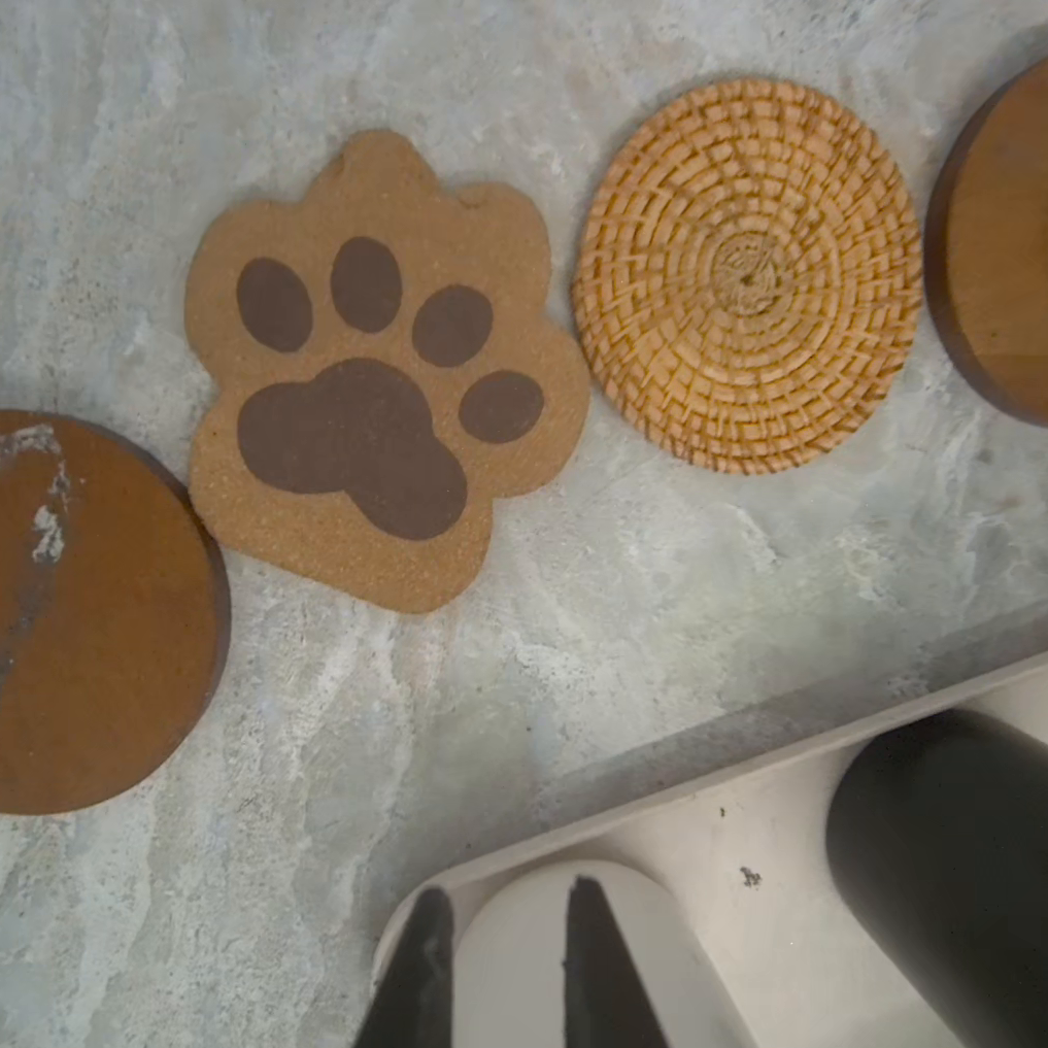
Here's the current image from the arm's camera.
Input: Can you estimate how wide the tan rattan coaster at [750, 272] actually is? Roughly is fine.
Output: Roughly 10 centimetres
Input: The paw at [400, 375] — how wide is it in reality? Roughly is fine.
Output: Roughly 12 centimetres
Input: Compute the norm of the vector from the paw at [400, 375] to the tan rattan coaster at [750, 272]. Roughly is fine.
Output: Roughly 11 centimetres
Input: How much distance separates the camera from the brown disc at [22, 607]? Roughly is fine.
Output: Roughly 19 centimetres
